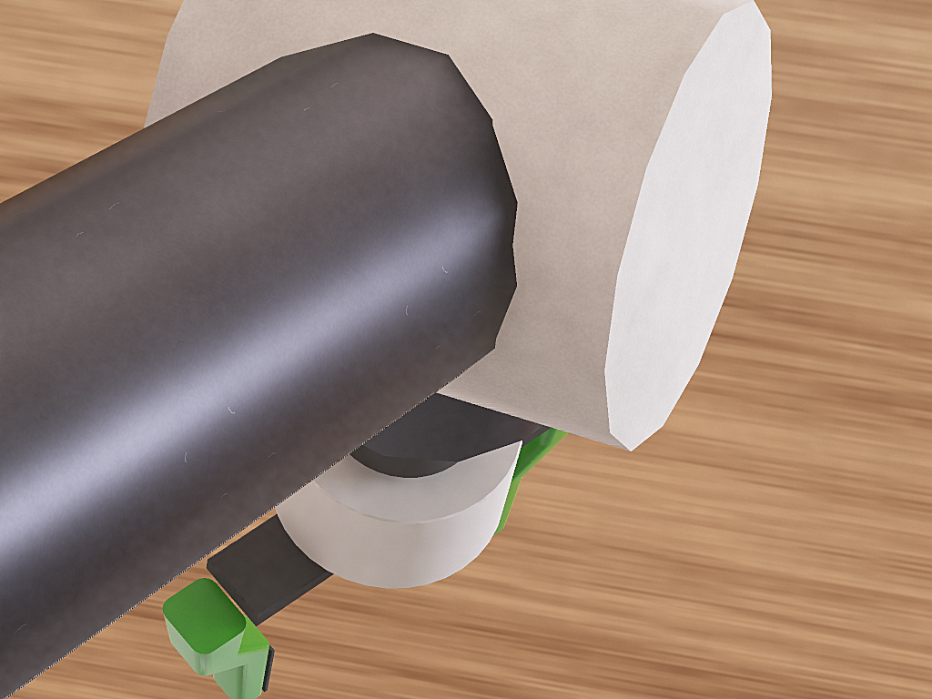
* **the spot at <639, 167> camera distance (centimetres):** 75.4
* **the spot at <177, 72> depth (from camera) (centimetres):** 78.6
* **sensor-to-spot at <389, 2> distance (centimetres):** 78.1
* **the spot at <491, 250> distance from lens (centimetres):** 75.5
* **estimated depth of the spot at <217, 169> (centimetres):** 70.4
